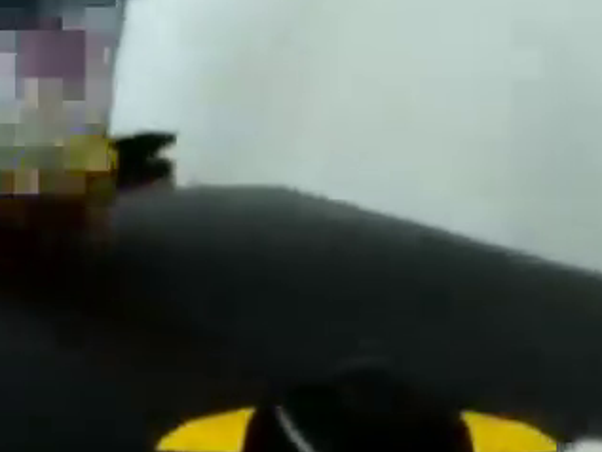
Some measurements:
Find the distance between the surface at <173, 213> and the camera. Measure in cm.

57.6 cm.

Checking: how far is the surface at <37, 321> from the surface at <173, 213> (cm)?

35.8 cm.

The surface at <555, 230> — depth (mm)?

467 mm.

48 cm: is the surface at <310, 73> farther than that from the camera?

Yes.

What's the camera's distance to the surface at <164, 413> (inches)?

6.5 in.

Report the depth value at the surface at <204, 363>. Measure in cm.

21.0 cm.

